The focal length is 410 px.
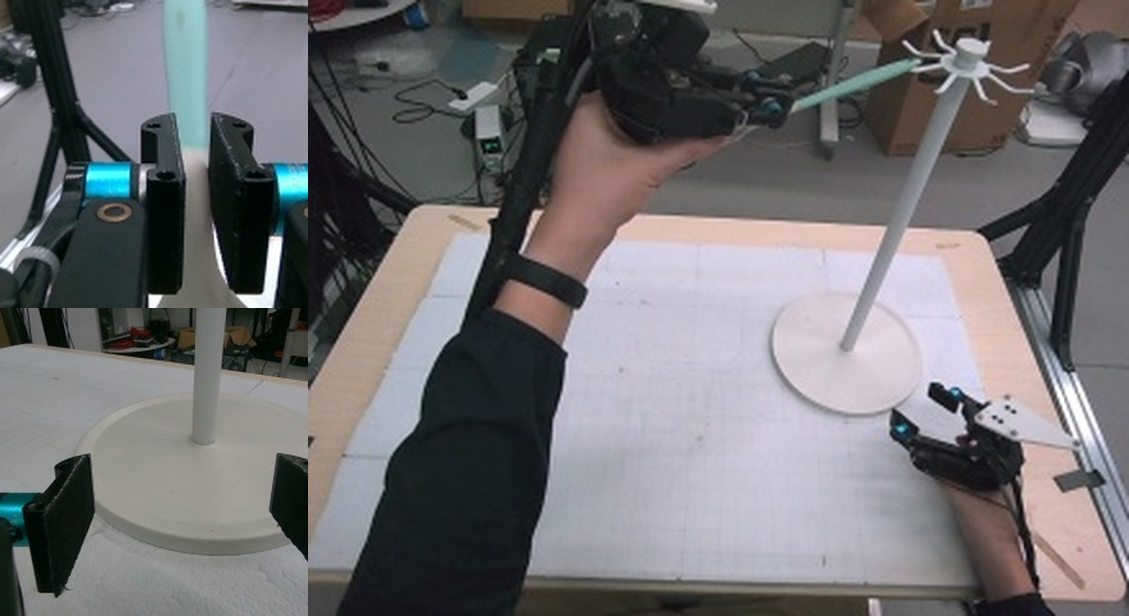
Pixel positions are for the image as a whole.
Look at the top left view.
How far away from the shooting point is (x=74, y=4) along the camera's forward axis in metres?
3.413

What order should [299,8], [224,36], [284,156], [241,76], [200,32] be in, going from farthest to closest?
[299,8]
[224,36]
[241,76]
[284,156]
[200,32]

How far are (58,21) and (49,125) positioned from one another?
833 mm

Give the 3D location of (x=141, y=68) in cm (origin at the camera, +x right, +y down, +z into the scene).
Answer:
(-7.3, -51.2, 241.0)

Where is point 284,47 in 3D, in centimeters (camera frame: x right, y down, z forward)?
(80.8, -65.9, 248.7)

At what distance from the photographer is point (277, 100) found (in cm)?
202.3

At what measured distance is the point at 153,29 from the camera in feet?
9.509

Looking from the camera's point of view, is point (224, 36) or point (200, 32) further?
point (224, 36)

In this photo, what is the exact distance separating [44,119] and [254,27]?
159.3cm

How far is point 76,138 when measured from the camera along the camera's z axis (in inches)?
60.86

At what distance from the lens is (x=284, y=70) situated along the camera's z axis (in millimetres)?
2258

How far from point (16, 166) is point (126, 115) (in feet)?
1.886

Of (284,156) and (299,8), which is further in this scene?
(299,8)

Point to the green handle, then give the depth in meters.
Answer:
(185, 45), 0.121 meters

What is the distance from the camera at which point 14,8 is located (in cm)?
303.7

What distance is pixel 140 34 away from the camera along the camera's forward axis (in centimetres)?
283.8

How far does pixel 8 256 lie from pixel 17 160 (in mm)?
544

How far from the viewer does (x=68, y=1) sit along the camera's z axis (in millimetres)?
3380
